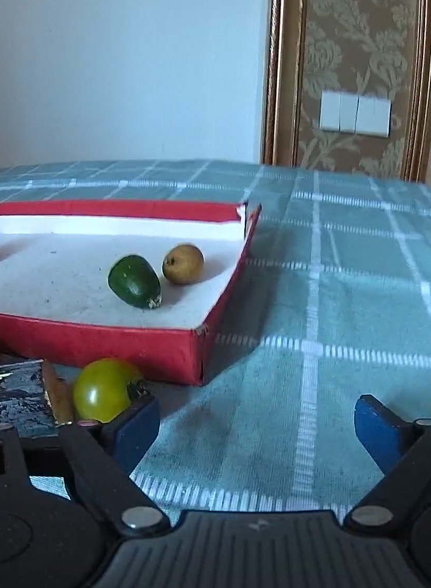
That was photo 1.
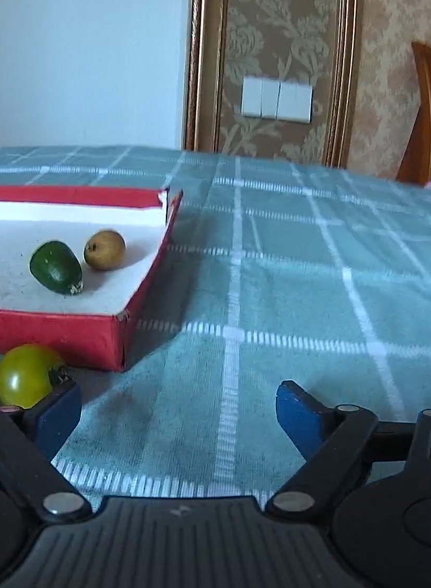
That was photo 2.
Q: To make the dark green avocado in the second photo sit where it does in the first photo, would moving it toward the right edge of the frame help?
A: yes
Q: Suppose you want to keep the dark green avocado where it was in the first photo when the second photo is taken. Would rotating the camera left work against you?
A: no
